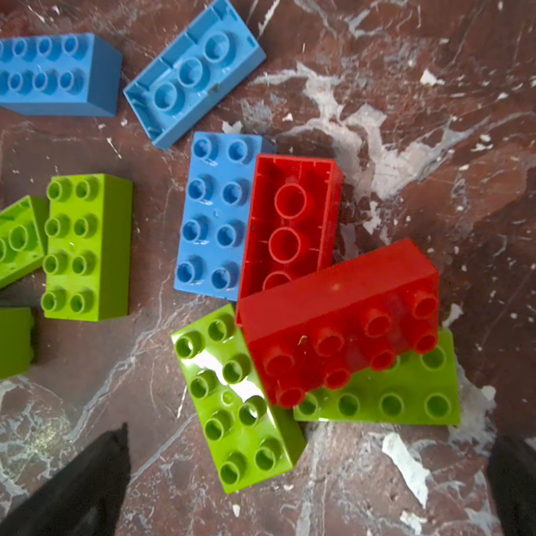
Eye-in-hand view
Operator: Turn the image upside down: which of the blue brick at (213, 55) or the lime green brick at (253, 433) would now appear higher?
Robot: the lime green brick
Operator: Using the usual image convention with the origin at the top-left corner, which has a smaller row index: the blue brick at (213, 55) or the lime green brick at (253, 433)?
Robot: the blue brick
